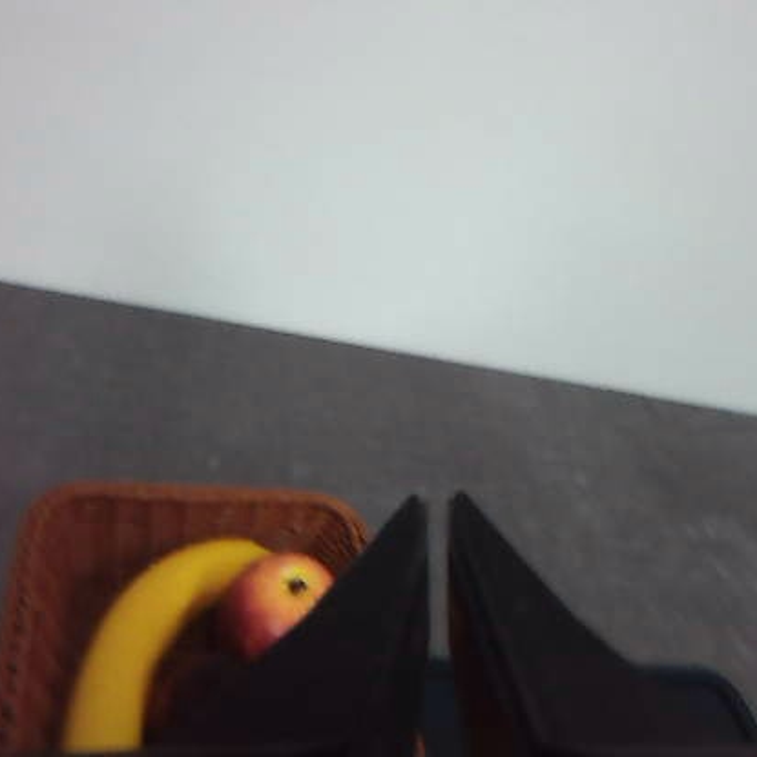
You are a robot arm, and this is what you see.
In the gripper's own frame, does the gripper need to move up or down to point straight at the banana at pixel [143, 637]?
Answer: Down
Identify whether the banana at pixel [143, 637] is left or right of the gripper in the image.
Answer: Left
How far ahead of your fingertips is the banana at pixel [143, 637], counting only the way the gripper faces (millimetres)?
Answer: Approximately 238 millimetres
